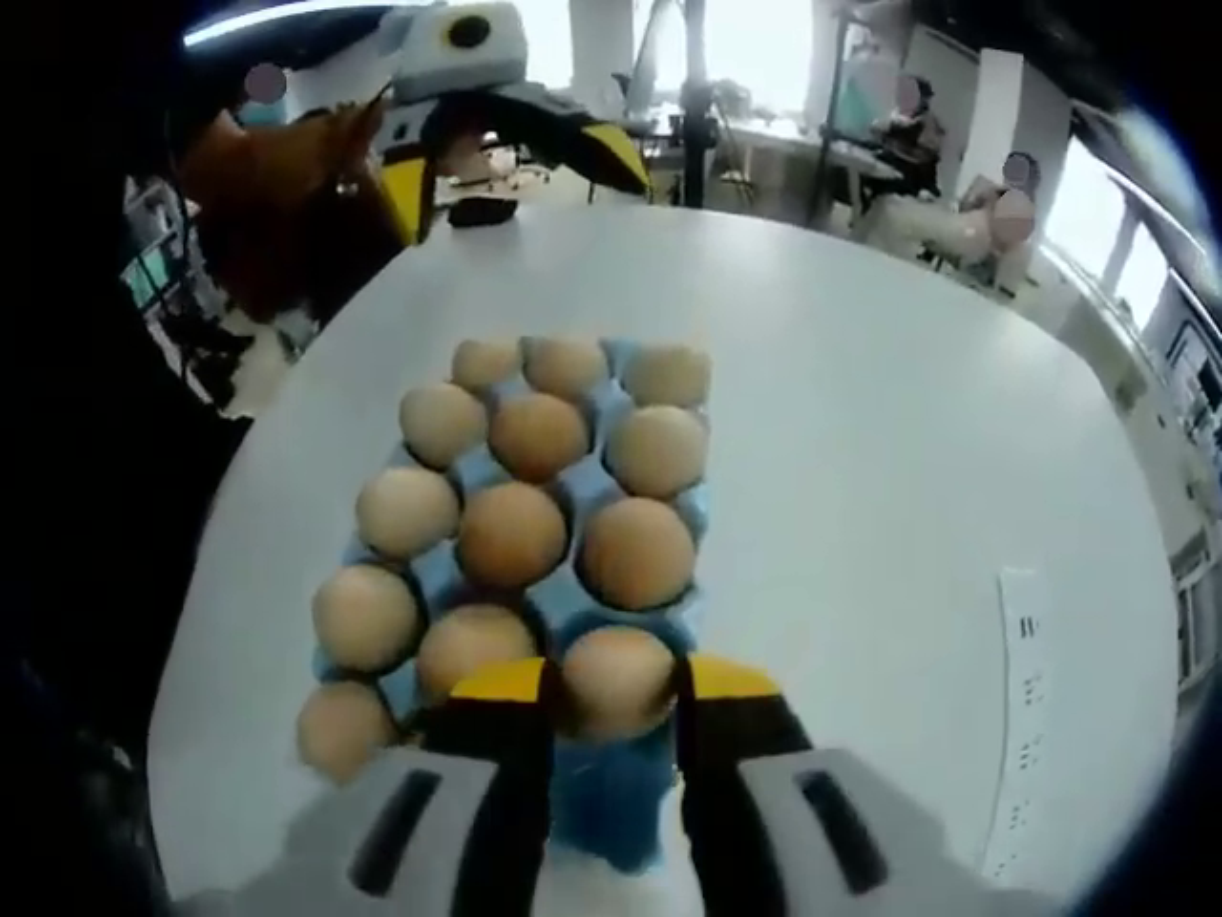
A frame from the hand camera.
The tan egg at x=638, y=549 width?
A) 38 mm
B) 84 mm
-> A
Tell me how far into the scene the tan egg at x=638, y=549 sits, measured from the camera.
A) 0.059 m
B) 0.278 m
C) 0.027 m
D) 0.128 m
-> D
